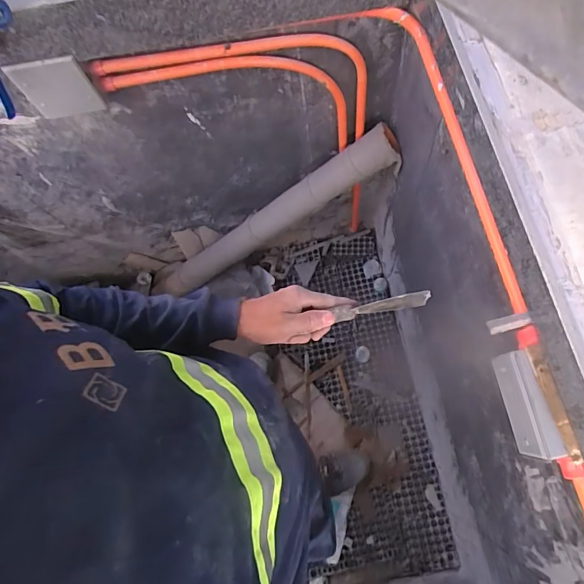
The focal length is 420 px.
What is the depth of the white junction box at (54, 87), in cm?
72.9
